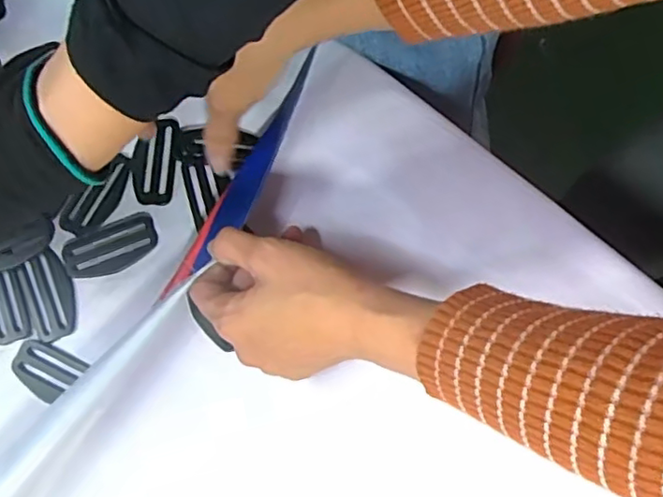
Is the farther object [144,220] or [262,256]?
[144,220]

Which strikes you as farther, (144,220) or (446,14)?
(144,220)

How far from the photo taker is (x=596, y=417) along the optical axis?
0.697ft

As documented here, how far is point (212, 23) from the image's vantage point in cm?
22.6

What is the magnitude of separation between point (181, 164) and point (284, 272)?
0.418ft

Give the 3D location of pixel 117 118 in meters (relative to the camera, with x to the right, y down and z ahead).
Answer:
(-0.088, -0.054, 0.251)

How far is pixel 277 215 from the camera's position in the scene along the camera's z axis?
39.0cm

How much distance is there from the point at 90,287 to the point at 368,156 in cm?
19.6

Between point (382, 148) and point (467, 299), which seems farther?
point (382, 148)

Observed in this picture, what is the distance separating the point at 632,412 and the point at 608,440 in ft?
0.044

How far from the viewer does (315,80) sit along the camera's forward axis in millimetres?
401

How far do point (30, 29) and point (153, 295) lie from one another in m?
0.208

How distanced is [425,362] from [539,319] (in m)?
0.051

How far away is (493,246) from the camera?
384mm

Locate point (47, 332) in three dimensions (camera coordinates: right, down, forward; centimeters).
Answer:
(-17.6, 5.2, 37.8)

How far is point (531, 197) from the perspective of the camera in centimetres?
39.3

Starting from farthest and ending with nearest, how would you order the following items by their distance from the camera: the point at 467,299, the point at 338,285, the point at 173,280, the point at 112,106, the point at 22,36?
the point at 22,36
the point at 173,280
the point at 338,285
the point at 467,299
the point at 112,106

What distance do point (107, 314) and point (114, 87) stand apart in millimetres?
185

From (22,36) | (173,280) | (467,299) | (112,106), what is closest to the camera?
(112,106)

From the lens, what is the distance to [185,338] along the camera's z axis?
37.6 centimetres

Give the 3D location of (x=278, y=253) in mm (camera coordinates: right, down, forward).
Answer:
(-27, 2, 316)

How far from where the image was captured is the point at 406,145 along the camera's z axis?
0.403m

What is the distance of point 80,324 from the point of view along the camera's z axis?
1.244 ft
